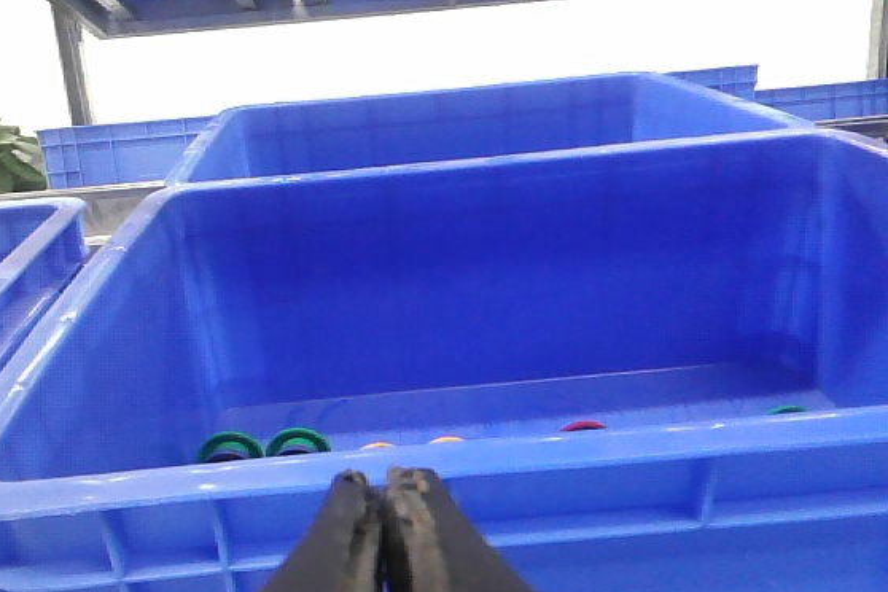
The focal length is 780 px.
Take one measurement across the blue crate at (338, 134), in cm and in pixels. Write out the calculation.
Real size ≈ 43.3 cm
Edge pixels: (190, 147), (738, 99)
Size in pixels = sqrt((738 - 190)^2 + (147 - 99)^2) = 550 px
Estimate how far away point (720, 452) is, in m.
0.20
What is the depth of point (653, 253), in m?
0.51
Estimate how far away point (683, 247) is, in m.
0.51
